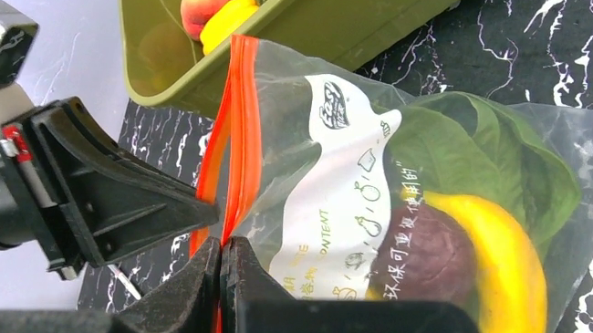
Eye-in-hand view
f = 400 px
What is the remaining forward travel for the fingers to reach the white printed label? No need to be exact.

I'd say 1 inch.

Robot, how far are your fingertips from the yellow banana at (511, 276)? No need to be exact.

Close to 7 inches.

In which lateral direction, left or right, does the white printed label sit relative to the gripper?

Should be right.

